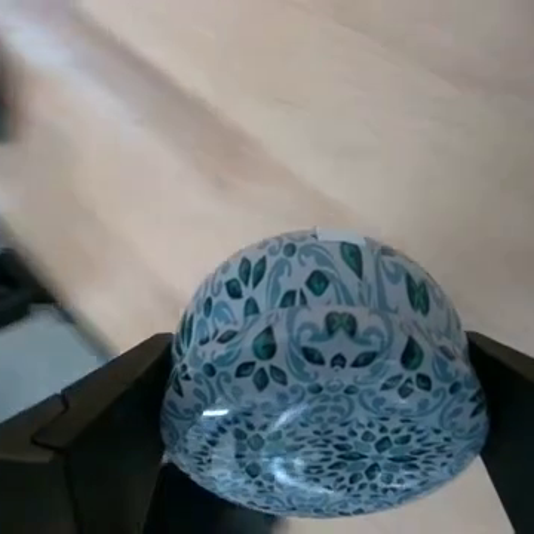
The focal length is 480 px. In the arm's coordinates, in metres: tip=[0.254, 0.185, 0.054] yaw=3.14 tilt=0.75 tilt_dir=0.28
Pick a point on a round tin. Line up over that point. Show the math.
Round tin: pixel (321, 377)
Going straight down, the gripper lands at: (311, 350)
Offset right in the image ≈ 0.016 m
Offset up in the image ≈ 0.017 m, ignoring height (the point only appears below the landing spot because of the viewpoint)
Image right, in the arm's axes = (cos(yaw), sin(yaw)) = (cos(3.14), sin(3.14)) = (-1.000, 0.002)
Image up, in the arm's axes = (-sin(yaw), cos(yaw)) = (-0.002, -1.000)
Move = offset right × image right + offset up × image up = 0.016 × (-1.000, 0.002) + 0.017 × (-0.002, -1.000) = (-0.016, -0.017) m
Goal = tip + move = (0.254, 0.185) + (-0.016, -0.017) = (0.238, 0.168) m
Distance to move = √((-0.016)² + (-0.017)²) = 0.023 m
Lined up before the move (within 0.02 m)? 0.023 ≥ 0.02, so no
